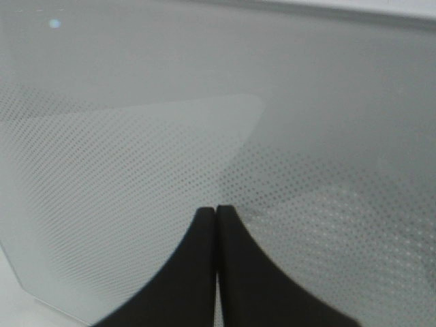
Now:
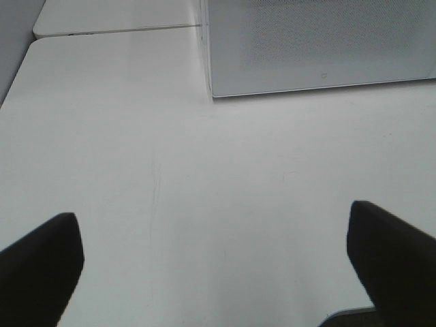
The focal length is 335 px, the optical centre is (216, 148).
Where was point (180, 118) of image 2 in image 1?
out of view
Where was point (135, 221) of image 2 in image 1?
out of view
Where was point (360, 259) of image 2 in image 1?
on the gripper
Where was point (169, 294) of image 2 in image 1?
out of view
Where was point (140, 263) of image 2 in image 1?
out of view
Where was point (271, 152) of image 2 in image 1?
out of view
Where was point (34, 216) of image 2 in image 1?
out of view
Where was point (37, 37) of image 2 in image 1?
out of view
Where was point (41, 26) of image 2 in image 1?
out of view
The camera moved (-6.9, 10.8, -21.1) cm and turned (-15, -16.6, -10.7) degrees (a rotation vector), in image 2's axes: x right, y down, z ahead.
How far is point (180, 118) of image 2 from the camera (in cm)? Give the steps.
Match in image 1: out of view, so can't triangulate
Depth by eye: about 53.8 cm
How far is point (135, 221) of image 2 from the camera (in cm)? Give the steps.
Match in image 1: out of view, so can't triangulate
Depth by eye: about 41.8 cm
